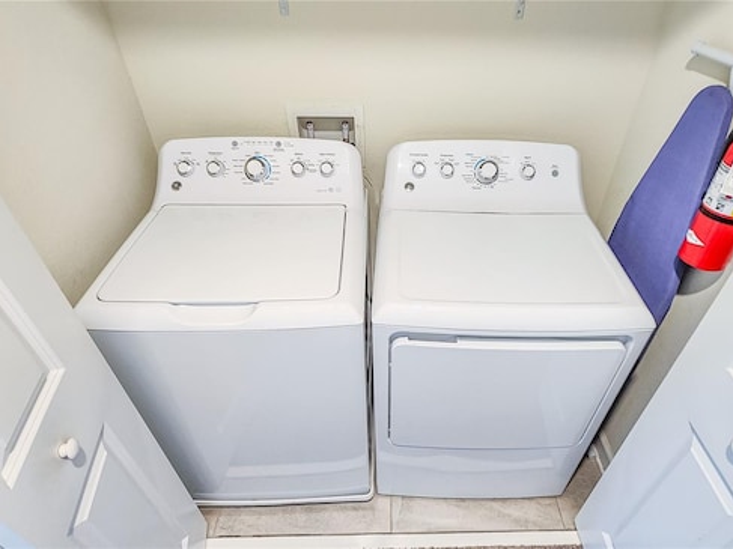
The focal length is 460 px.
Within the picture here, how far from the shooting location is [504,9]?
135 cm

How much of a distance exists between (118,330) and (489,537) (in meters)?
1.35

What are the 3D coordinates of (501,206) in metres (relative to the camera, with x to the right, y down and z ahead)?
(0.40, -0.20, 1.40)

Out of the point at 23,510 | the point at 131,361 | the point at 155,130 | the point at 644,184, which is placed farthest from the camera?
the point at 155,130

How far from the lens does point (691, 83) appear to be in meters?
1.26

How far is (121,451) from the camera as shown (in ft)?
3.20

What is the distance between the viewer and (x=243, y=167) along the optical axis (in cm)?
138

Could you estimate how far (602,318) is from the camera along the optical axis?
3.43 feet

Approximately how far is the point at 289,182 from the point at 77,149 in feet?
1.86

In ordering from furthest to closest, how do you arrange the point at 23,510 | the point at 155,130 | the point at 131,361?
1. the point at 155,130
2. the point at 131,361
3. the point at 23,510

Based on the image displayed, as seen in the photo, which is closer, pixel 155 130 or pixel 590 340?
pixel 590 340

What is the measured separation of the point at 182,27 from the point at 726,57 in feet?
4.67

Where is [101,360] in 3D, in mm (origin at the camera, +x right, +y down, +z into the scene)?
(-536, 173, 914)

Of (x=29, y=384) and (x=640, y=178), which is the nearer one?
(x=29, y=384)

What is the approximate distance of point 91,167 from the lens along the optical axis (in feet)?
4.06

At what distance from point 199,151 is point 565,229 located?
1.10 m

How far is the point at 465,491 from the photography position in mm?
1604

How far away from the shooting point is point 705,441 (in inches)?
35.1

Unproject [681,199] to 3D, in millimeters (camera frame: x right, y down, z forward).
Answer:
(768, -184, 1166)

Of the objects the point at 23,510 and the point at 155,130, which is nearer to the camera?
the point at 23,510

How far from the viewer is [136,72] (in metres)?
1.46

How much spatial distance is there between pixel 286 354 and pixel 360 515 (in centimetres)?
87

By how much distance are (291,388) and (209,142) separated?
79 centimetres
